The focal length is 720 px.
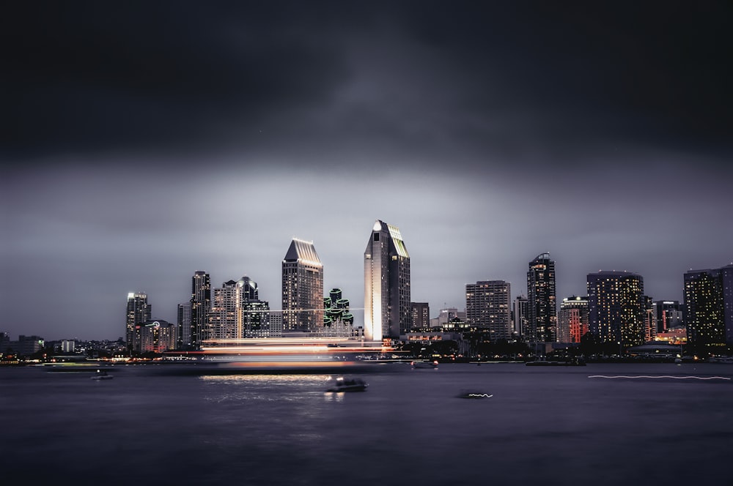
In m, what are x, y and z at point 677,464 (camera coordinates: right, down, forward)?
(21.19, 15.10, 48.94)

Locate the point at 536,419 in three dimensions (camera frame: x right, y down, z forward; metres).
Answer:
(17.95, 18.57, 75.69)

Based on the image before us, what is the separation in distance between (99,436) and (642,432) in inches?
1913

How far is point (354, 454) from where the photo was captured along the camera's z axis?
5303 cm

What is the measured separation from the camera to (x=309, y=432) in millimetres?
65375

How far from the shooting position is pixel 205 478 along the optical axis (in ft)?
145

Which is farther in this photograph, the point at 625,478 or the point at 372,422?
the point at 372,422

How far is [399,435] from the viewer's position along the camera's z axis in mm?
62750

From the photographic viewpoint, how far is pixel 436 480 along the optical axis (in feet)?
140

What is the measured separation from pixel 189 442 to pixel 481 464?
24783mm

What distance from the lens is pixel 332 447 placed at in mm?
56469

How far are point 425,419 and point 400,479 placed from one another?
3376 cm

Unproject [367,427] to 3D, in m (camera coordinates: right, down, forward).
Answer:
(0.11, 17.96, 70.00)

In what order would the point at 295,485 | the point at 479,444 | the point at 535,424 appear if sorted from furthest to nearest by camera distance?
1. the point at 535,424
2. the point at 479,444
3. the point at 295,485

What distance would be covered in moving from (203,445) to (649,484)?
33.4 m

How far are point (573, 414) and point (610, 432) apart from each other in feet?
50.0

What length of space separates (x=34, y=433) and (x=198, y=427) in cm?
1475

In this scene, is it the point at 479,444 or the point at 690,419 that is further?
the point at 690,419

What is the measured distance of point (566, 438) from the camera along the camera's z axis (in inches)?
2372

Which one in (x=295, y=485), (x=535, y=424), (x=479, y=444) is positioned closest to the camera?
(x=295, y=485)

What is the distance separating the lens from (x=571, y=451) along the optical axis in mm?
53250

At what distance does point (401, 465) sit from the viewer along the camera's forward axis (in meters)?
47.9

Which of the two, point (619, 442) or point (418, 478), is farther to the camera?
point (619, 442)
